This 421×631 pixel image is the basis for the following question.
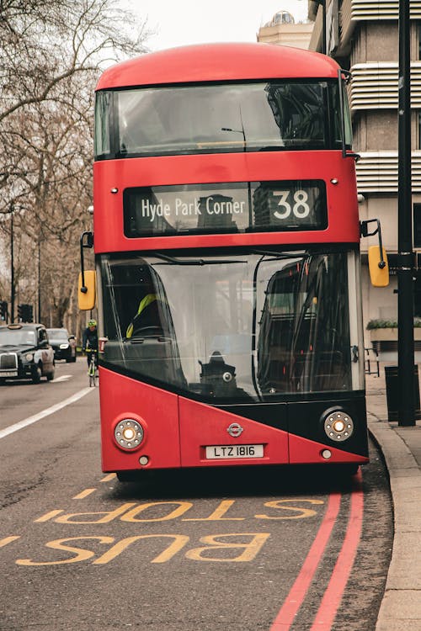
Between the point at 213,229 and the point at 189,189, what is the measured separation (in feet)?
1.32

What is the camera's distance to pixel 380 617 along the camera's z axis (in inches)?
203

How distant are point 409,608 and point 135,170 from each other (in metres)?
5.41

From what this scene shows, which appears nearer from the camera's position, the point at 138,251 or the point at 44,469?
the point at 138,251

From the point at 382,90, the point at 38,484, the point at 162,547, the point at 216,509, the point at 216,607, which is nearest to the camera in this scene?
the point at 216,607

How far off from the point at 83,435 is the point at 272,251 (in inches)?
303

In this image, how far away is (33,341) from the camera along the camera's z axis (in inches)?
1329

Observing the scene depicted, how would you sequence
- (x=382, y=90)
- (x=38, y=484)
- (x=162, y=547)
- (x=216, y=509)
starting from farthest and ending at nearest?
(x=382, y=90), (x=38, y=484), (x=216, y=509), (x=162, y=547)

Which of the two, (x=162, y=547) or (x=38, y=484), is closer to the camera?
(x=162, y=547)

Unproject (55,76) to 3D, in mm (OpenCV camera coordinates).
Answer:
(-5481, -8452, 39625)

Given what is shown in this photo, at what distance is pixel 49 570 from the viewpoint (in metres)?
6.86

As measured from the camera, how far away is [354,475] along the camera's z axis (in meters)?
10.9

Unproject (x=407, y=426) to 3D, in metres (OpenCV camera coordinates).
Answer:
(2.60, 1.46, 14.78)

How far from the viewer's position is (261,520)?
861 cm

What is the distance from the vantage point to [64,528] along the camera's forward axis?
8.47 m

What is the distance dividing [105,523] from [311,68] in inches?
174

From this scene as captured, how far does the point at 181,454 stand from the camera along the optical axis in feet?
31.4

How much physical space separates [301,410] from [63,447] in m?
6.12

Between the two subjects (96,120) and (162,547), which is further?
(96,120)

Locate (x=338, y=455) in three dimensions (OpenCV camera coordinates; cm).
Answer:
(108, 119, 954)

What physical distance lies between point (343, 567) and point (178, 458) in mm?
3035

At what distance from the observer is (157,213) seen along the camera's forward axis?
9.72 metres

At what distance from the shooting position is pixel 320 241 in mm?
9633
